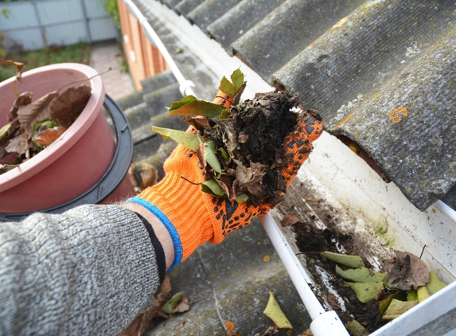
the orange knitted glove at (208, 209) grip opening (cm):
11.5
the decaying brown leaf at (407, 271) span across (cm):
4.2
